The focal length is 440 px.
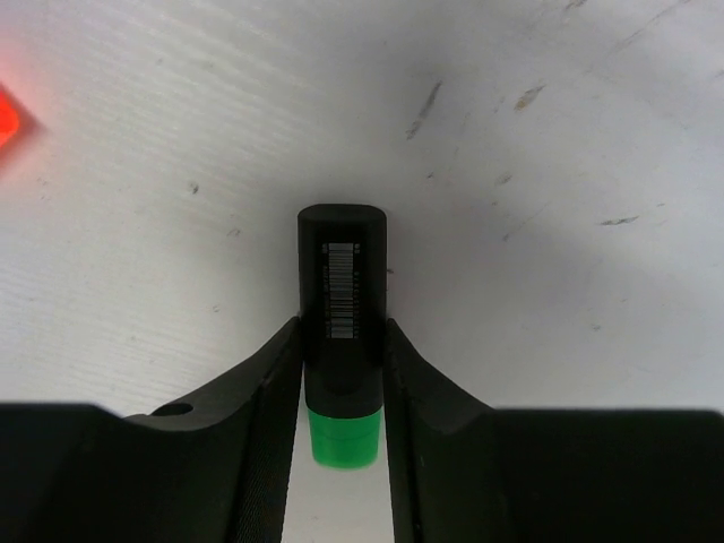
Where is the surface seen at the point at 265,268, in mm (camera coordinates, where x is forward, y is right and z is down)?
(137, -30, -3)

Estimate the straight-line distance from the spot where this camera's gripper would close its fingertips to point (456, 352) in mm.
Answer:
41

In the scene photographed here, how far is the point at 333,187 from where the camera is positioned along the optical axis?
12.1cm

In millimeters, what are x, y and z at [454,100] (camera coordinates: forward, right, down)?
(107, 22, -43)

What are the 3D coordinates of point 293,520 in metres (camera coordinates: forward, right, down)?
(0.230, -0.036, 0.127)

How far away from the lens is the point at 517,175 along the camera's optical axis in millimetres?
118

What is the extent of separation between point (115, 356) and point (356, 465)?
9.6cm

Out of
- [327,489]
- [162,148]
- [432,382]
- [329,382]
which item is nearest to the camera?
[432,382]

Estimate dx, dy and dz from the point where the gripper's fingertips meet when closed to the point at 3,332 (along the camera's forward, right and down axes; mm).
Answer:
(7, -121, 3)

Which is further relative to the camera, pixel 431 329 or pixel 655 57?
pixel 431 329

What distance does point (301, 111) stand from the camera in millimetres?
109

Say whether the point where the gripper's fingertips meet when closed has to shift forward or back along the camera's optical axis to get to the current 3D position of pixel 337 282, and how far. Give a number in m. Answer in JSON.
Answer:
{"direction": "back", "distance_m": 0.029}

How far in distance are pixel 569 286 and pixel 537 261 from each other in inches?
0.59

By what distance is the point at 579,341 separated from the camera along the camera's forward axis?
15.2 cm

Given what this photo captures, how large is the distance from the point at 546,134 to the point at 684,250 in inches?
2.34

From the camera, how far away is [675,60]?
101 mm

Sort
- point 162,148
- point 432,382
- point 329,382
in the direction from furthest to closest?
point 329,382
point 162,148
point 432,382

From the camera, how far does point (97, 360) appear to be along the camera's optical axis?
164mm

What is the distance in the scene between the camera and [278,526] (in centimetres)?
9.6

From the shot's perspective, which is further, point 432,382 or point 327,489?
point 327,489

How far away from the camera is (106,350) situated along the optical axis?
0.526 feet

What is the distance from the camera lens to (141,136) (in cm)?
11.4

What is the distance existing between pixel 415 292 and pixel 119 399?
128mm

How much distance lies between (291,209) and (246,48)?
42mm

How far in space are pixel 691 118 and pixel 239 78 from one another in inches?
4.37

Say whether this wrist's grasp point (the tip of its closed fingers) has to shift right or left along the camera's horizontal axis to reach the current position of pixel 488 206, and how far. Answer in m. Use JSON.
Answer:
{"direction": "right", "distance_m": 0.041}

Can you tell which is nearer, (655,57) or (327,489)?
(655,57)
